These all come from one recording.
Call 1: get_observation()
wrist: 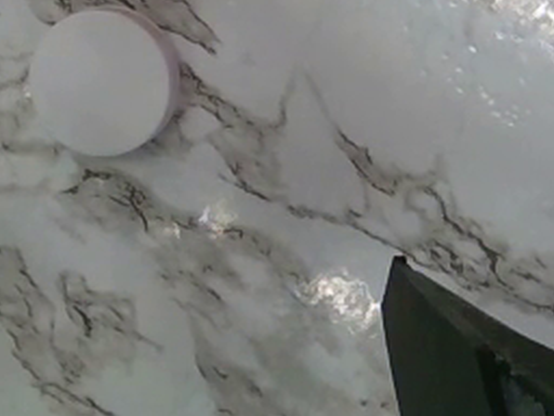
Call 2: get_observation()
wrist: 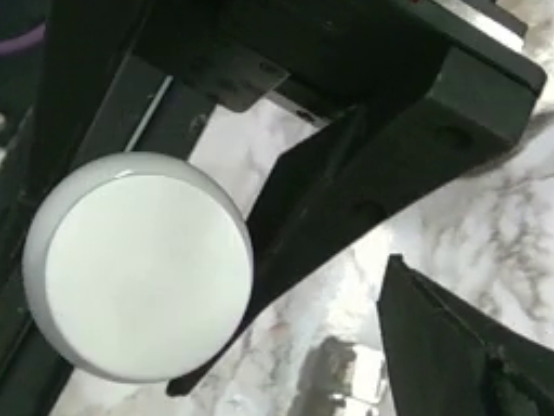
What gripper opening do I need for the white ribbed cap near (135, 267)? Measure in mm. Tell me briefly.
For the white ribbed cap near (135, 267), the width is 43 mm.

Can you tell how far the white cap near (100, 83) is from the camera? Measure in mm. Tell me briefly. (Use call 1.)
In camera coordinates, the white cap near (100, 83) has a depth of 223 mm.

